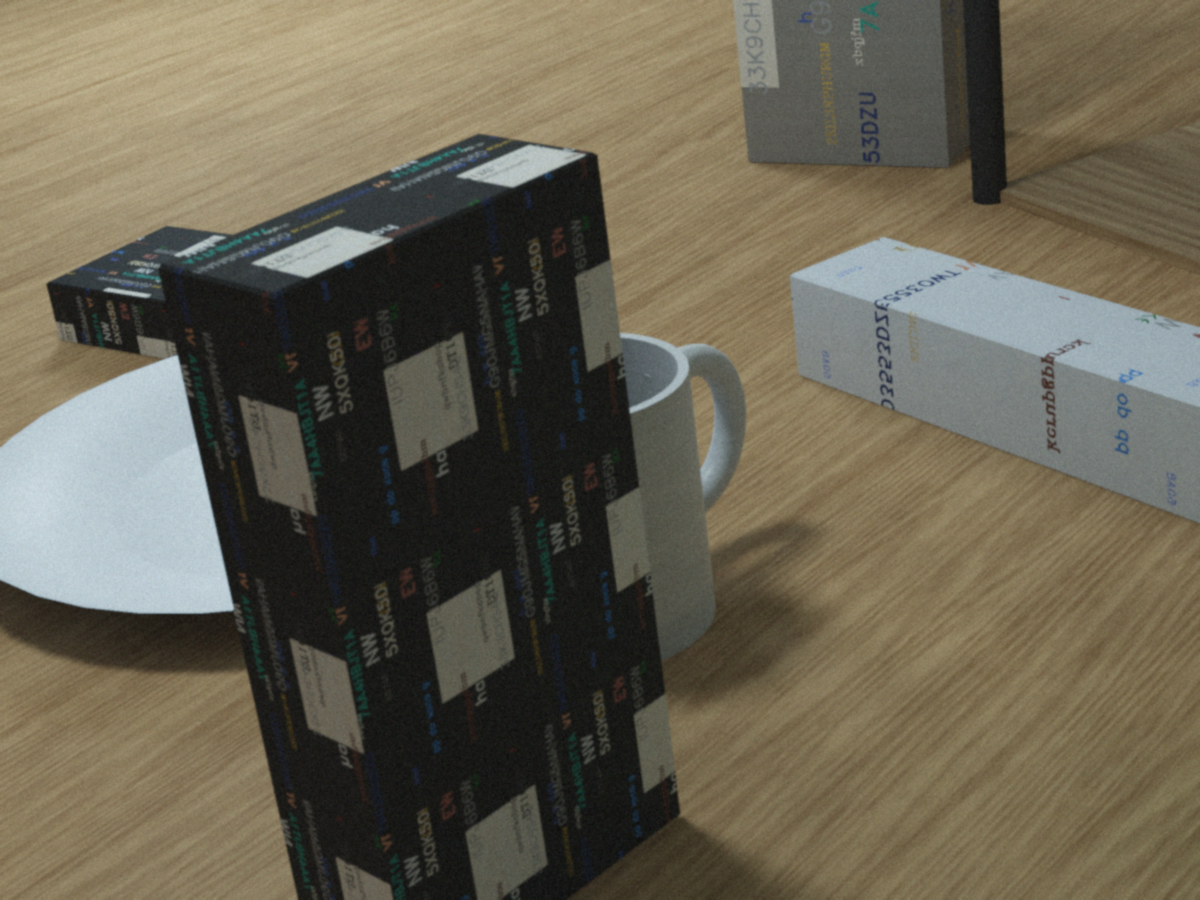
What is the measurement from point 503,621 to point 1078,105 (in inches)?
25.40

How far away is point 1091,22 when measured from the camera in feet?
3.832

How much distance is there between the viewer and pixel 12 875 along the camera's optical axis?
1.829 ft

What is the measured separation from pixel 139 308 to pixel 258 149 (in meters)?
0.286

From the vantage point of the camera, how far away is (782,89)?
0.994m

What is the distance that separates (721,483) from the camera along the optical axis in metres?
0.662

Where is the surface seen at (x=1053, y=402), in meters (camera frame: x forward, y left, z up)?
(0.682, -0.144, 0.015)

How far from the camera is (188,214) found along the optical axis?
41.41 inches

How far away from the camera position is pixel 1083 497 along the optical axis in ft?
2.212

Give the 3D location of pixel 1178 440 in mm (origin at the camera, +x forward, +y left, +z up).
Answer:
(644, -174, 3)

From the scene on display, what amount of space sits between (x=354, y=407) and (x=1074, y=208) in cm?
53.0

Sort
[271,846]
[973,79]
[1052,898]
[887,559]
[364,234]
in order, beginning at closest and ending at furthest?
1. [364,234]
2. [1052,898]
3. [271,846]
4. [887,559]
5. [973,79]

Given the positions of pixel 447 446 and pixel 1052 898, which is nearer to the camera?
pixel 447 446

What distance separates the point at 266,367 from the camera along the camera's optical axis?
424 millimetres

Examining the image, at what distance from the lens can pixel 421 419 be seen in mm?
449

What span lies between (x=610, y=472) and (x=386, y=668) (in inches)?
2.94

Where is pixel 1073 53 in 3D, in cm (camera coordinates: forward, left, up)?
(111.8, -24.7, 20.7)

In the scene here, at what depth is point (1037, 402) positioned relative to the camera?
68.8 cm

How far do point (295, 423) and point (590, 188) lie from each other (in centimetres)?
9.1

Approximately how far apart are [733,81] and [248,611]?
2.409ft

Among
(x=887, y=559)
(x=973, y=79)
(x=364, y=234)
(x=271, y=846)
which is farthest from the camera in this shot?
(x=973, y=79)

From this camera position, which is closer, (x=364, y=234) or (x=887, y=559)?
(x=364, y=234)

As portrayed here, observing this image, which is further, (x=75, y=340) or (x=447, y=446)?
(x=75, y=340)
